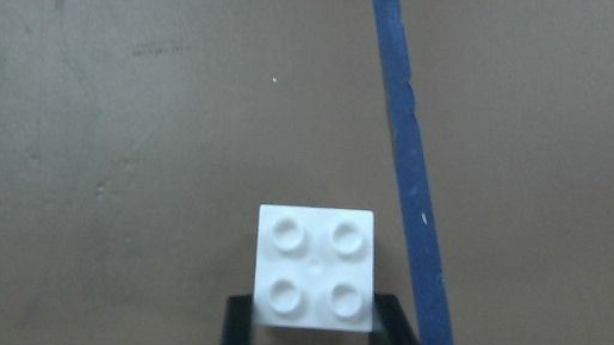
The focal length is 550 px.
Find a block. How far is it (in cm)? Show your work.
Location: (314, 262)
Edges: (311, 327), (318, 208)
Apparent size = sqrt((318 - 311)^2 + (327 - 208)^2) = 119 px
Actual size ≈ 3.1 cm
Distance from the camera = focal length * actual size / apparent size = 550 * 3.1 / 119 = 14.3 cm
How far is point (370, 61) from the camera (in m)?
0.220
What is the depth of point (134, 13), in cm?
22.9
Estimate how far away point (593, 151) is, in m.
0.205
